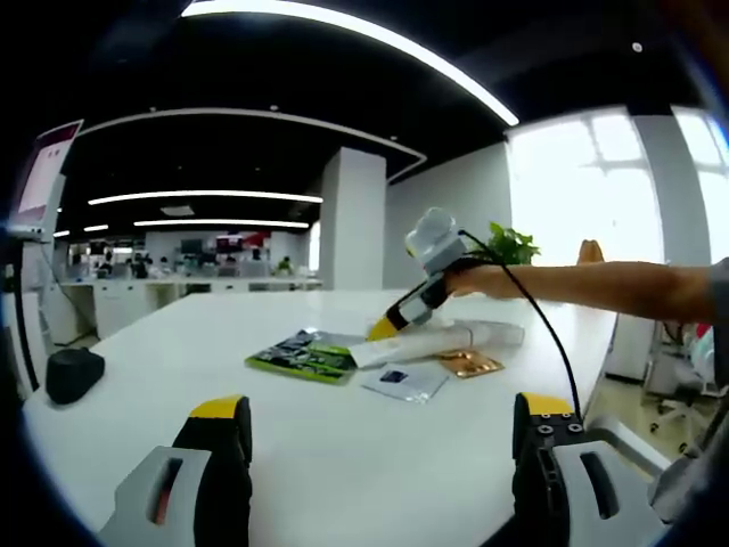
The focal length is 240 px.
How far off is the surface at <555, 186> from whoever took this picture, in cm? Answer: 186.1 cm
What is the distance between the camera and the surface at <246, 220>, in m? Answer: 4.801 m
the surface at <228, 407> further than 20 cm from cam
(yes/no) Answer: no
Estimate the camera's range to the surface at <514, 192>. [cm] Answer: 231.3 cm
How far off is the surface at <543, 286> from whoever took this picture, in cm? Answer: 24.0 cm
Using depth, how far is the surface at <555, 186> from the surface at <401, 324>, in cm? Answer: 264.7 cm
